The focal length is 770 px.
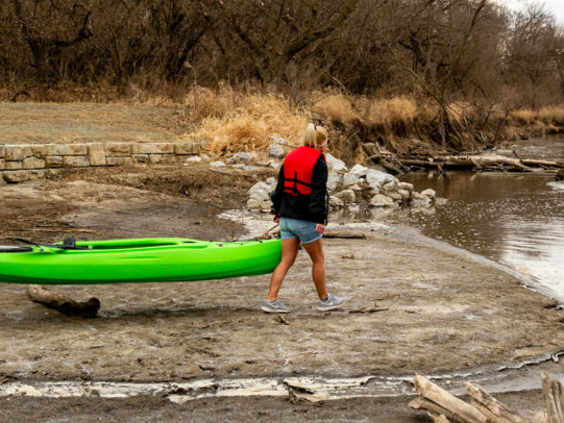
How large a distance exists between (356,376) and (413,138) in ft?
61.4

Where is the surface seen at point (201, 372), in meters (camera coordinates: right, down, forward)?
(-0.48, 0.97, 4.70)

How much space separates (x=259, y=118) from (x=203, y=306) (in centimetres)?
969

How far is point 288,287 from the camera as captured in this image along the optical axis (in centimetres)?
681

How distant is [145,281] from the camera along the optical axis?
19.0 feet

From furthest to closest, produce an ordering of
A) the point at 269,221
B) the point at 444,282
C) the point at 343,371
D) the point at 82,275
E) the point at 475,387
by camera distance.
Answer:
the point at 269,221 → the point at 444,282 → the point at 82,275 → the point at 343,371 → the point at 475,387

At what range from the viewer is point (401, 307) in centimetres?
618

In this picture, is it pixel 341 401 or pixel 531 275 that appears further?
pixel 531 275

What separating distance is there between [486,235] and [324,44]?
37.5 feet

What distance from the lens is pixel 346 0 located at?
2142 centimetres

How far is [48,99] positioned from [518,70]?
2398 cm

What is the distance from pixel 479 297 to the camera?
6652 mm

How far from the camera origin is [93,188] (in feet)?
37.1

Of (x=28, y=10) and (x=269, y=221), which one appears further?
(x=28, y=10)

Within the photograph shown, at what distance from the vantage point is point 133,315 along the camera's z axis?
590 cm

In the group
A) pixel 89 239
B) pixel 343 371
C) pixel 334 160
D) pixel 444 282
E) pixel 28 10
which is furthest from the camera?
pixel 28 10

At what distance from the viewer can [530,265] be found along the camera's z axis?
8943mm

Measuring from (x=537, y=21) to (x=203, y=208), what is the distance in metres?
34.5

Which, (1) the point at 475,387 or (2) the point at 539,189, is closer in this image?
(1) the point at 475,387

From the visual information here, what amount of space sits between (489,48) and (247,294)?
24621 millimetres

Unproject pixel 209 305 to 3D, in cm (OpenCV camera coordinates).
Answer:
(-58, 75, 620)

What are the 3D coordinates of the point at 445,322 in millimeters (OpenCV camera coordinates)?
(1220, 824, 5845)

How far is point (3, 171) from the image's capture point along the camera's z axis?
11.0 metres
